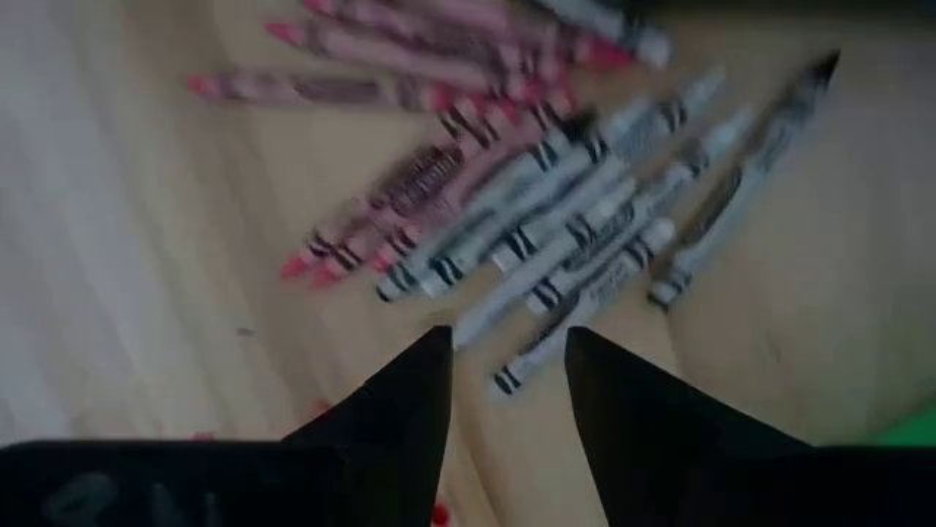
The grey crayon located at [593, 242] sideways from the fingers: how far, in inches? From here, 1.2 inches right.
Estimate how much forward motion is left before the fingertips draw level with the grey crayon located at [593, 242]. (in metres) Estimated 0.052 metres.
